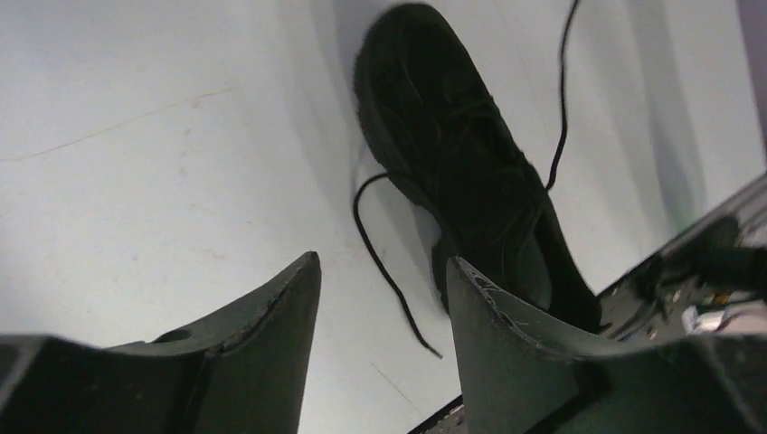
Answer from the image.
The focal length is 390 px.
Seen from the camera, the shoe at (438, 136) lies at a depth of 26.1 cm.
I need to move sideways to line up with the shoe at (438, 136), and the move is 3.8 cm right.
